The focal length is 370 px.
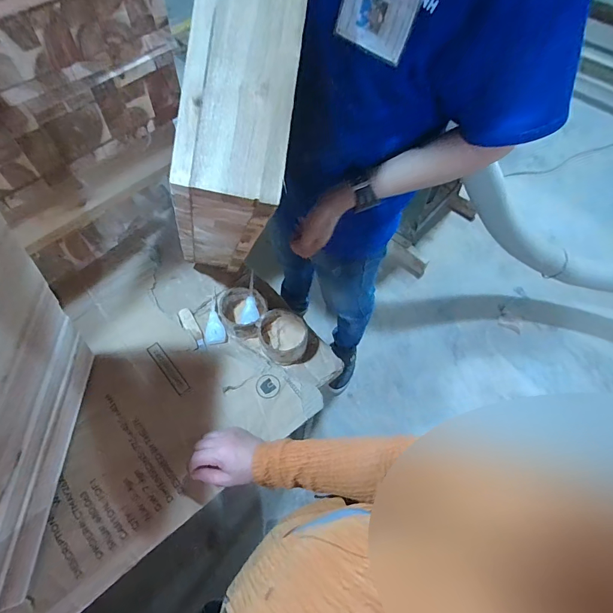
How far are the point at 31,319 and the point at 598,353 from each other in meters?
1.884

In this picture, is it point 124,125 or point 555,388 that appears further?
point 555,388

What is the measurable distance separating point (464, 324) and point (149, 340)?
4.524ft

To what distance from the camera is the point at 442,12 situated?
452 mm

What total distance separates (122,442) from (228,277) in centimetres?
34.6

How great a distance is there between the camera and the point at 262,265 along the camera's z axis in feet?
4.588

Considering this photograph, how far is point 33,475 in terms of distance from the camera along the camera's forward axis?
43.4 cm

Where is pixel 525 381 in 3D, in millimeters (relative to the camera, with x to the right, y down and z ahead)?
(887, 313, 1552)

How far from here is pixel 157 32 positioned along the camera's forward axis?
0.556 meters

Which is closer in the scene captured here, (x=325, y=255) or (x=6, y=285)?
(x=6, y=285)

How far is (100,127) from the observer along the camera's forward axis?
561 mm

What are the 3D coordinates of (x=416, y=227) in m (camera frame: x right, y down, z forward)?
(0.463, -0.327, 1.649)

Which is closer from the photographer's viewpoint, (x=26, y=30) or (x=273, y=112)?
(x=273, y=112)

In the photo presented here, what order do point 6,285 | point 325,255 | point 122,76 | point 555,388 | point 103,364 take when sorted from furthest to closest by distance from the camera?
point 555,388, point 325,255, point 103,364, point 122,76, point 6,285

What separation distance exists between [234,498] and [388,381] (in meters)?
0.740

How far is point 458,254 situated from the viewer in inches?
73.25

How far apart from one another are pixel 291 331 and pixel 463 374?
1122 millimetres

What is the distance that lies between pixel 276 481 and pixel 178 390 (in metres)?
0.225

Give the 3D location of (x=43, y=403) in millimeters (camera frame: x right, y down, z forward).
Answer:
(-336, 125, 445)

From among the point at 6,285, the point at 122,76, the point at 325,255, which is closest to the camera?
the point at 6,285

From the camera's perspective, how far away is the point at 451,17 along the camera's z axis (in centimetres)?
45.2

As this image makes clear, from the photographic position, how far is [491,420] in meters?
1.447

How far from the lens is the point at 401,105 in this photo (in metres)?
0.539
